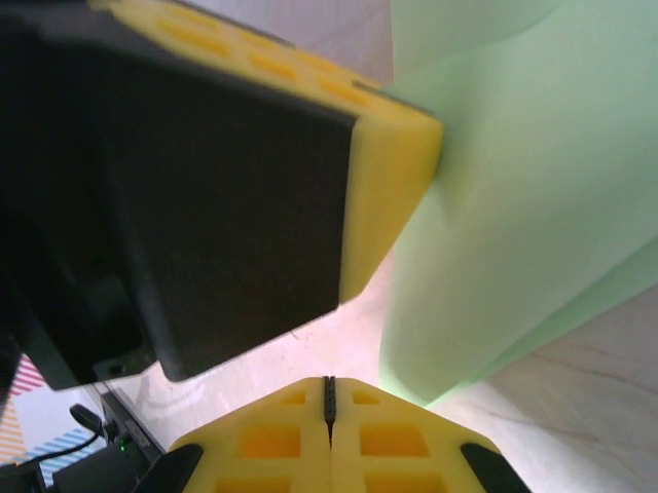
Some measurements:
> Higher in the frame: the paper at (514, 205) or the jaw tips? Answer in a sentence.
The paper at (514, 205) is higher in the frame.
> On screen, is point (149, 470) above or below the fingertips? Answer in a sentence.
Point (149, 470) appears below the fingertips in the picture.
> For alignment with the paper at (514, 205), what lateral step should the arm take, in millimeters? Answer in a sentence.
The TCP must translate sideways to align with the paper at (514, 205), by 37 mm to the right.
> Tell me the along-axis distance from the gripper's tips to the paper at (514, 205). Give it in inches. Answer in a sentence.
Along the gripper's pointing direction, the paper at (514, 205) lies ahead of the fingertips by 0.3 in.
